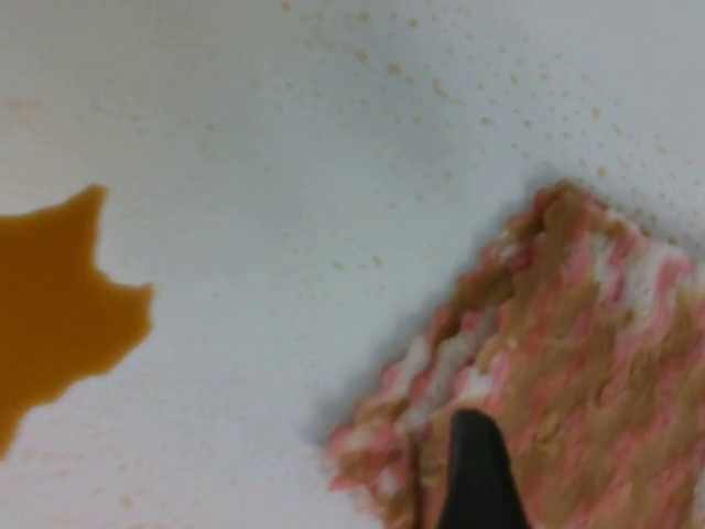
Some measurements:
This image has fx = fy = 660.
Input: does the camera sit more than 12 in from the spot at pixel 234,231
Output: No
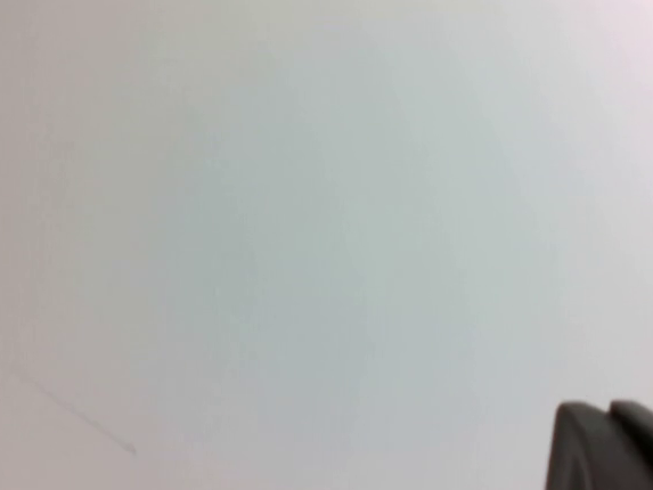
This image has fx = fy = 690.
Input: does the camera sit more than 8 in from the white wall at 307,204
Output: Yes
